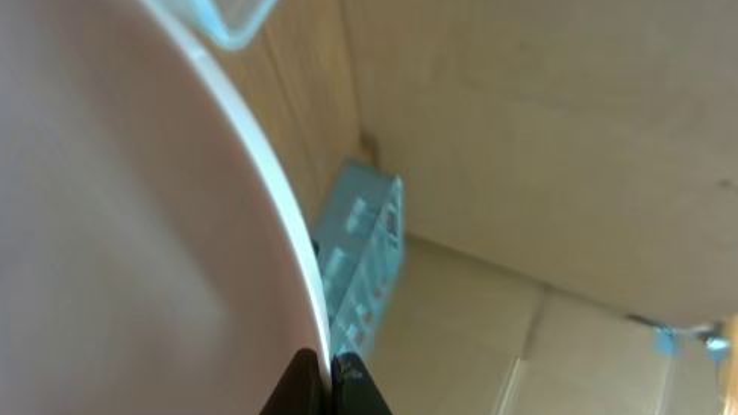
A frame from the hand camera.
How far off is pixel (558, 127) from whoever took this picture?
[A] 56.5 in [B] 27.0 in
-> B
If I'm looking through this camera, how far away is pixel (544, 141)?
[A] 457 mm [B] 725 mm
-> B
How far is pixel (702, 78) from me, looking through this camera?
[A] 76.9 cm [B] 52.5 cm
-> B
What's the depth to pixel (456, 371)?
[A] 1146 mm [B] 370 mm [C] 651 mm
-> A
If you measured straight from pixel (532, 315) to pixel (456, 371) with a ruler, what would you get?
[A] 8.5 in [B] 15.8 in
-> A
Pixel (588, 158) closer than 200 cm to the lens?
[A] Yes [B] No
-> A
